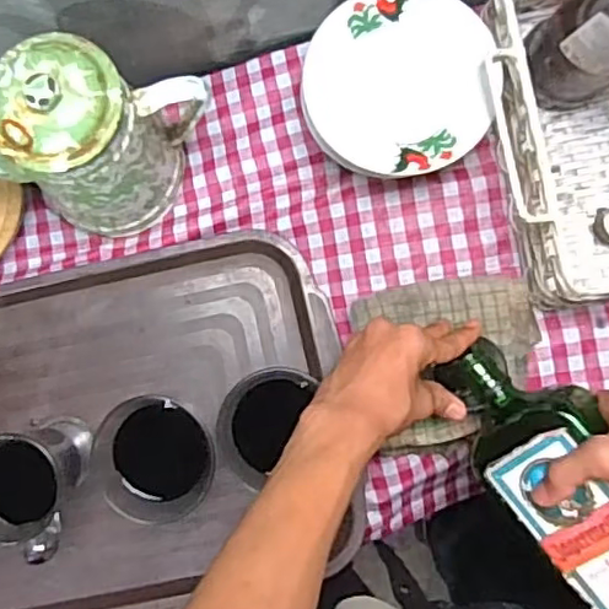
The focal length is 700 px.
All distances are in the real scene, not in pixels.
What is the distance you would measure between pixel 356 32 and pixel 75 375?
38.6 cm

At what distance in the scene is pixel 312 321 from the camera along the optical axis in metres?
0.631

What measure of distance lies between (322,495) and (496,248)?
0.302 m

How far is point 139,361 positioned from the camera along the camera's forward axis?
0.637 metres

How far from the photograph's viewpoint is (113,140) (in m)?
0.468

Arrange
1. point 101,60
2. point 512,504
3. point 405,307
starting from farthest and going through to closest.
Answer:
1. point 405,307
2. point 512,504
3. point 101,60

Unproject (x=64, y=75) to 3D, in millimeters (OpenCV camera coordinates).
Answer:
(-158, -151, 439)

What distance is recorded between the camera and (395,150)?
1.812ft

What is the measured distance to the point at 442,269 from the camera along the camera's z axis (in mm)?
616

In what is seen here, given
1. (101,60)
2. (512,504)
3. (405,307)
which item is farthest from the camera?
(405,307)

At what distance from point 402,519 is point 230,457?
0.191 metres

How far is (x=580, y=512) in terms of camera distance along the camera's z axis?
19.60 inches

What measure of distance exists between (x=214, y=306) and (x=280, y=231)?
91mm

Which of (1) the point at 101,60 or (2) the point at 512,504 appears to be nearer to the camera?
(1) the point at 101,60

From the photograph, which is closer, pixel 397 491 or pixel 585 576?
pixel 585 576

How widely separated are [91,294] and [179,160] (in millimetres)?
149

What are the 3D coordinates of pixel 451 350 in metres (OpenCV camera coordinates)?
(0.103, 0.032, 0.528)

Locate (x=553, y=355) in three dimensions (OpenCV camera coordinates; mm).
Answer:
(200, 40, 614)

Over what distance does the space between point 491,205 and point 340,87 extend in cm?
16.6

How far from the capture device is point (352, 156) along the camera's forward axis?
55.1 cm

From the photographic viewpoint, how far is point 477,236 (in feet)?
2.021

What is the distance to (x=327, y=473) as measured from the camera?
1.382 feet
